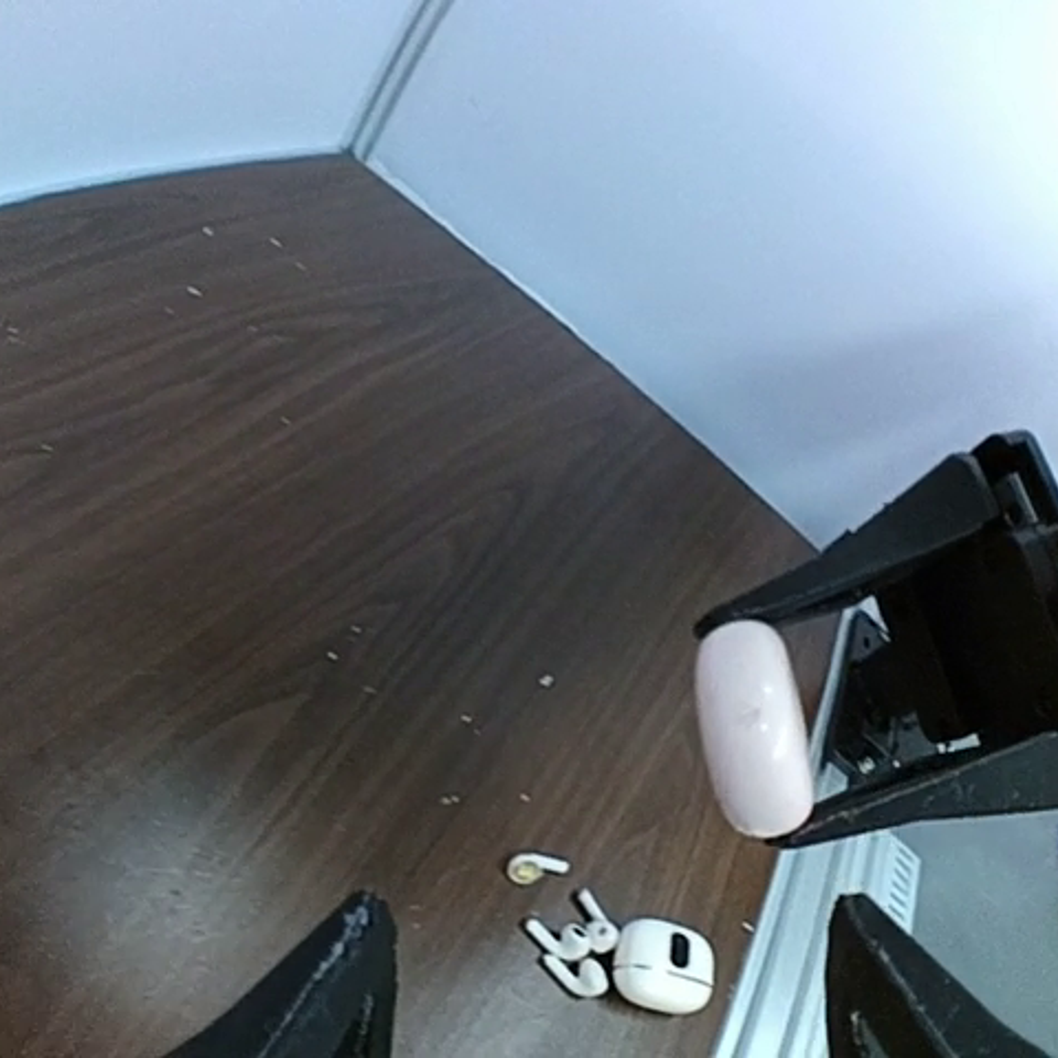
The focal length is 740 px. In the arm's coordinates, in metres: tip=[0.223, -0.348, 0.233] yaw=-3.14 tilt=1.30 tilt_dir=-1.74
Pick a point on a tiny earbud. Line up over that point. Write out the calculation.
Tiny earbud: pixel (587, 981)
Spot straight below the gripper: (299, 1056)
Gap right in the image ≈ 0.123 m
Gap up in the image ≈ 0.058 m
Image right, in the arm's axes = (cos(yaw), sin(yaw)) = (cos(-3.14), sin(-3.14)) = (-1.000, -0.002)
Image up, in the arm's axes = (-sin(yaw), cos(yaw)) = (0.002, -1.000)
Move = gap right × image right + gap up × image up = 0.123 × (-1.000, -0.002) + 0.058 × (0.002, -1.000) = (-0.123, -0.058) m
Goal = tip + move = (0.223, -0.348) + (-0.123, -0.058) = (0.100, -0.406) m
Length of the move = √((-0.123)² + (-0.058)²) = 0.136 m
Lined up before the move (within 0.02 m)? 0.136 ≥ 0.02, so no
